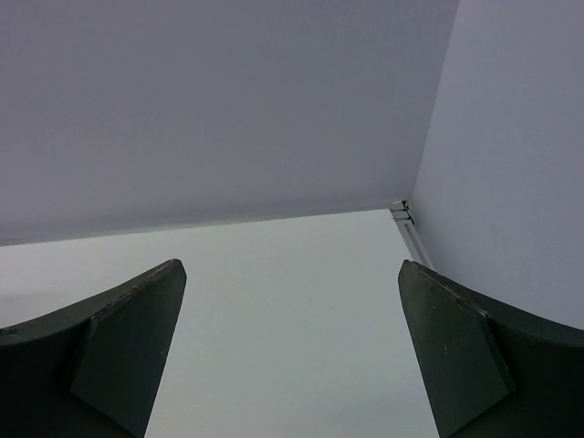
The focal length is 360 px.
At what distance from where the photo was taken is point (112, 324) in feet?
0.304

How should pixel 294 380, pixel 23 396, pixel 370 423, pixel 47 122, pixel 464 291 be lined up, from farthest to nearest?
pixel 47 122
pixel 294 380
pixel 370 423
pixel 464 291
pixel 23 396

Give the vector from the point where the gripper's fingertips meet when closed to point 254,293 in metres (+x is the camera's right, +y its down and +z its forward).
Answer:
(-0.061, 0.113, 0.487)

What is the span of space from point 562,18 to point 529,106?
9.2 centimetres

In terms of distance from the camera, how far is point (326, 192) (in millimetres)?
788

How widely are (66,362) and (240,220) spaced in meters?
0.731

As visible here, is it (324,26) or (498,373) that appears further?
(324,26)

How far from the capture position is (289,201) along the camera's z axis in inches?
31.34

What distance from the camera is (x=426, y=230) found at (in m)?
0.754

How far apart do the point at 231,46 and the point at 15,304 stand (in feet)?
1.932

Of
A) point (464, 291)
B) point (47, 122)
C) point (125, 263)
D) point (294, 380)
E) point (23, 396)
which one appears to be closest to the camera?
point (23, 396)

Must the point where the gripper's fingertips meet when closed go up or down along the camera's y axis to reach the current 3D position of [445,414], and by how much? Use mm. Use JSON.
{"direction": "down", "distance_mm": 36}

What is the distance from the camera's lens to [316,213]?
816 millimetres

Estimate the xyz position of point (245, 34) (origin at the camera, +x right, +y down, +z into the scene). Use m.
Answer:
(-0.067, -0.281, 0.547)

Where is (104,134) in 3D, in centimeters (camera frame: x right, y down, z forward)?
(-33.2, -15.0, 64.4)

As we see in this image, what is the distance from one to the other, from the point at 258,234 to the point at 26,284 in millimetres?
448

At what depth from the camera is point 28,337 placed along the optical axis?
0.070 m

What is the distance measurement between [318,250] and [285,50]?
363 millimetres

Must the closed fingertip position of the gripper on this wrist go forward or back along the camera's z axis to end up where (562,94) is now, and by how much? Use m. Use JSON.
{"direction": "forward", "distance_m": 0.225}

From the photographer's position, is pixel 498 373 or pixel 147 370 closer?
pixel 498 373

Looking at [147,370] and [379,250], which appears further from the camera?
[379,250]

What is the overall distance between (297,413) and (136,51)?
1.912 feet

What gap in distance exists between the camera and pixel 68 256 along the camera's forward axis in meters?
0.717

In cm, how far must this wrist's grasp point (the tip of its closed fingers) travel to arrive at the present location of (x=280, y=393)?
42.5

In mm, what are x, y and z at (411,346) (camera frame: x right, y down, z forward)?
(189, 199, 553)

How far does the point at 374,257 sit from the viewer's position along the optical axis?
2.260ft

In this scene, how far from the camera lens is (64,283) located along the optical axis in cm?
66.8
